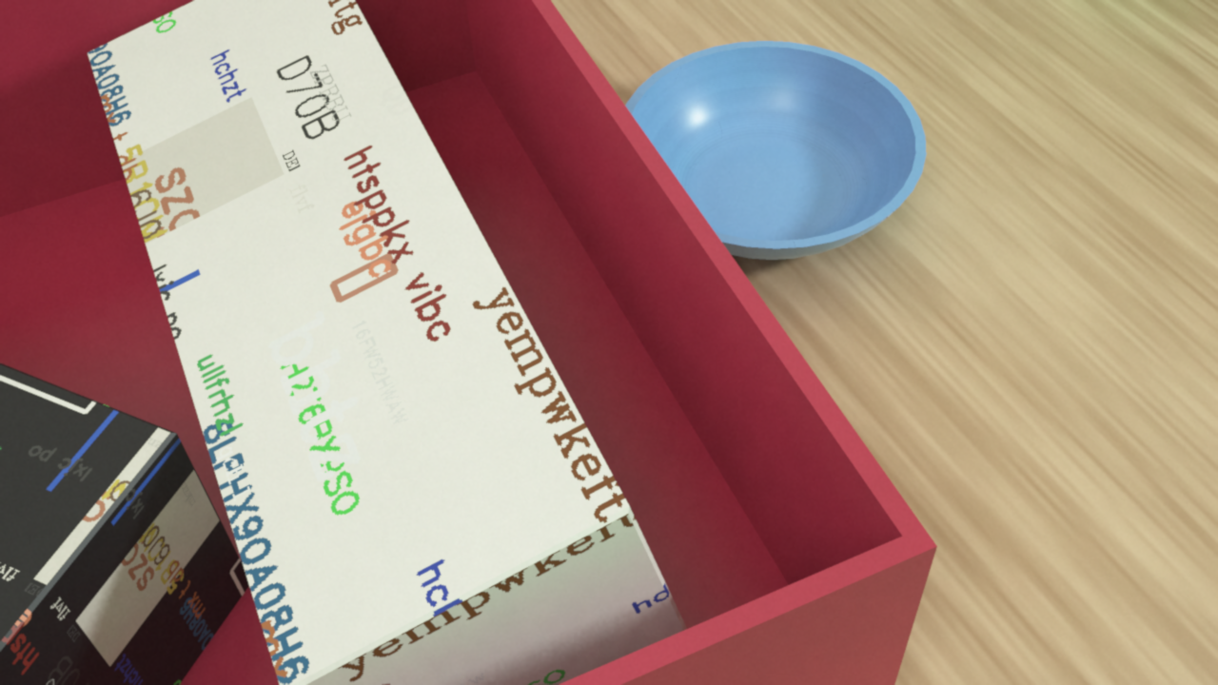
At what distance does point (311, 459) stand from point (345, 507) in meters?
0.015

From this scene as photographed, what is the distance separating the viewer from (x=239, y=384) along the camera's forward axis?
0.896ft

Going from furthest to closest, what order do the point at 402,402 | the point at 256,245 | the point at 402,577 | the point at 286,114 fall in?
1. the point at 286,114
2. the point at 256,245
3. the point at 402,402
4. the point at 402,577

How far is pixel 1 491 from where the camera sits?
0.264 metres

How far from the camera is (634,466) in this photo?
1.114 ft

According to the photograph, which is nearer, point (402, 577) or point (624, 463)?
point (402, 577)

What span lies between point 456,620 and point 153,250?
124mm

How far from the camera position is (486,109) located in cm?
43.2

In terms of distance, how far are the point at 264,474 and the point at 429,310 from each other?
0.155ft

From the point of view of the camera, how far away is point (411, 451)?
0.832 ft

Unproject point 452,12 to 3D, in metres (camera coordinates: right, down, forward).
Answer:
(-0.051, -0.107, 0.424)

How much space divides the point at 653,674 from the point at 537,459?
0.150ft

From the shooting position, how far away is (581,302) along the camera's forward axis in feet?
1.235

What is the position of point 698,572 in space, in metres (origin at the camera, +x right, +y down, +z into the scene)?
(0.022, 0.056, 0.319)

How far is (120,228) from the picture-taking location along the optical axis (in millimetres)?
403

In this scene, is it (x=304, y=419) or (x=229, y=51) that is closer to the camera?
(x=304, y=419)

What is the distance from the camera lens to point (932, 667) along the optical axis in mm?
304
